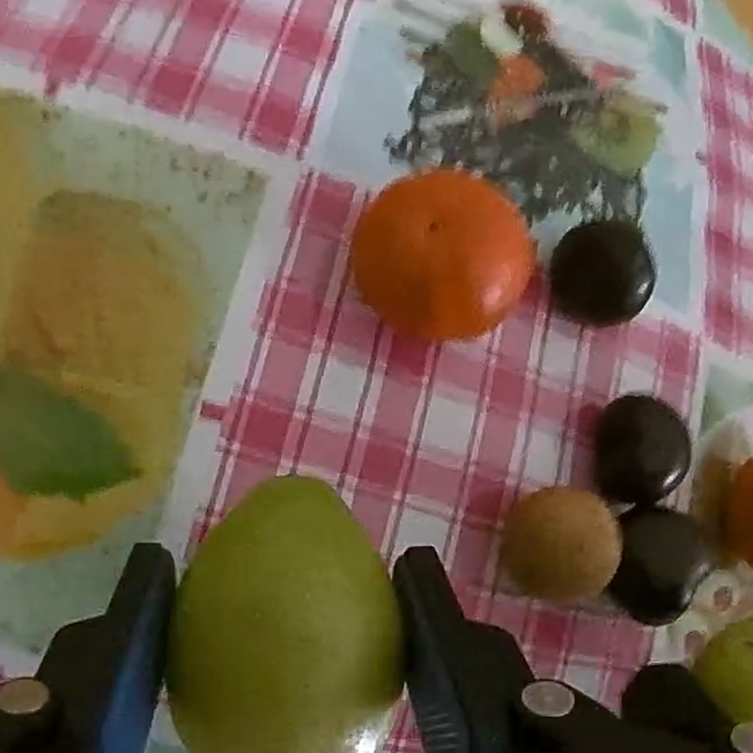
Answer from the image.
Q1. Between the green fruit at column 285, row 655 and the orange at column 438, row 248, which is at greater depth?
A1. The farther one is the orange.

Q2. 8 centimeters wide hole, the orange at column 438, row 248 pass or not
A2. yes

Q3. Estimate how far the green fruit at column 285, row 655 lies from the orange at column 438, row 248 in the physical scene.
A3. Just about 0.080 meters.

